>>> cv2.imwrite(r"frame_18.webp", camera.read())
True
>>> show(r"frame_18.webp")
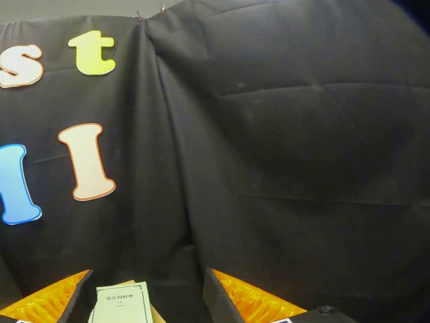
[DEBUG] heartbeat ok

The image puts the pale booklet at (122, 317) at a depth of 35.0 centimeters.
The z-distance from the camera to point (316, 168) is 56.5 centimeters.
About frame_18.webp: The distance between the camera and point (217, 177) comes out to 69.9 centimeters.
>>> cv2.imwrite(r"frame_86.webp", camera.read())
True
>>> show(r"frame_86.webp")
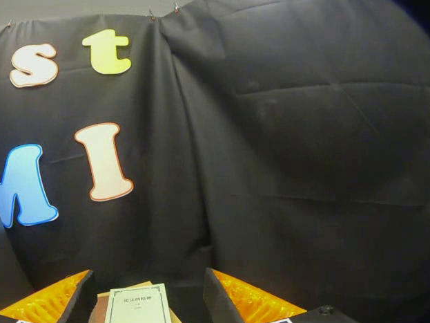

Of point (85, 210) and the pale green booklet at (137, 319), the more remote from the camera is point (85, 210).
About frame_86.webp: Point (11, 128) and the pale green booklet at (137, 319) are 75.5 centimeters apart.
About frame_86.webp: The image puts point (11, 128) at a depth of 48.2 centimeters.
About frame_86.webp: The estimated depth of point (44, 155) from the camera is 56.1 centimeters.
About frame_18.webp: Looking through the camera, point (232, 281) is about 12.4 centimeters away.
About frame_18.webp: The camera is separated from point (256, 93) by 64.2 centimeters.
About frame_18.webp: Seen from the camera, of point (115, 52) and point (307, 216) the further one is point (115, 52).
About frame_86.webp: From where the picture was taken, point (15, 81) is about 49.3 centimeters away.
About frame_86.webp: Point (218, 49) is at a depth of 72.4 centimeters.
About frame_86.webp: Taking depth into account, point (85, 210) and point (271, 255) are 65.1 centimeters apart.
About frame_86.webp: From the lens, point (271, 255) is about 63.4 centimeters away.
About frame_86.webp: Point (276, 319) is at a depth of 7.9 centimeters.
